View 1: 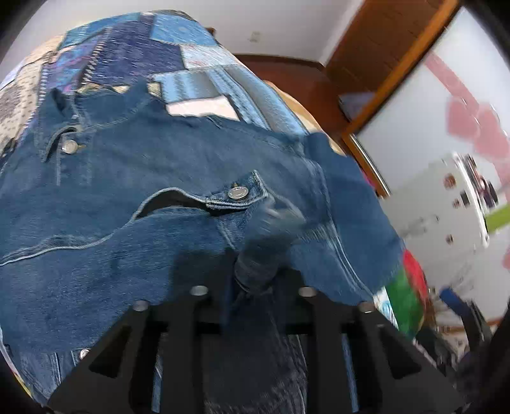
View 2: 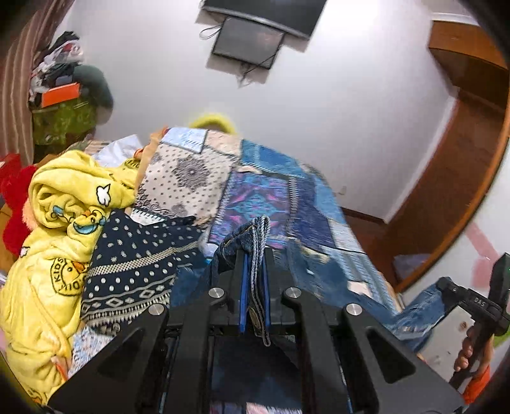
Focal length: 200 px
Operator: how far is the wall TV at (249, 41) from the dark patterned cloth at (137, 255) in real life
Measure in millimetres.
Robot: 1236 mm
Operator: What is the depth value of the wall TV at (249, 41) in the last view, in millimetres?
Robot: 876 mm
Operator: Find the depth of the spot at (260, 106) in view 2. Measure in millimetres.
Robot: 1222 mm
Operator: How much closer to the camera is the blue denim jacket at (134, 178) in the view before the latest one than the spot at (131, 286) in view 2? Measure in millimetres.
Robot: 94 mm
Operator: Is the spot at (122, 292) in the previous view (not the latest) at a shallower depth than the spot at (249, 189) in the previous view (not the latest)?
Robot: yes
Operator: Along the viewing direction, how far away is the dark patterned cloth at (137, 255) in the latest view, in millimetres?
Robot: 294 mm
